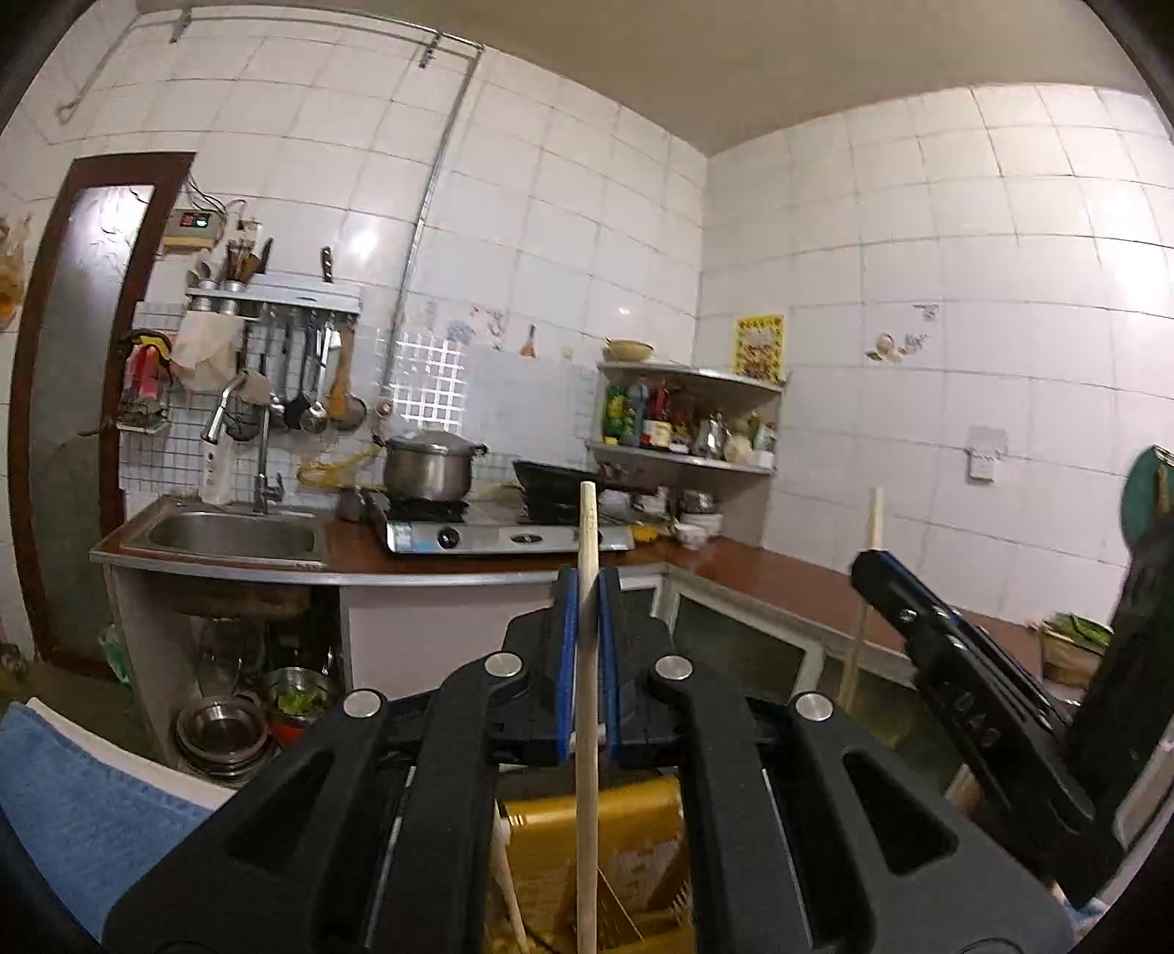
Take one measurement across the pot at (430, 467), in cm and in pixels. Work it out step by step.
True span ≈ 17.7 cm
Edge pixels: (432, 431), (432, 500)
Span in the image = 500 - 431 = 69 px
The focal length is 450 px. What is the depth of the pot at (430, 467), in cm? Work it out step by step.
Depth = focal length * true span / span in the image = 450 * 17.7 / 69 = 115.4 cm
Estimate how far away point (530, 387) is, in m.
1.645
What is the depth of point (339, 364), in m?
1.209
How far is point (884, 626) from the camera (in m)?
0.886
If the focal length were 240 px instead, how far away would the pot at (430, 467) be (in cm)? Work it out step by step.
Depth = focal length * true span / span in the image = 240 * 17.7 / 69 = 61.6 cm
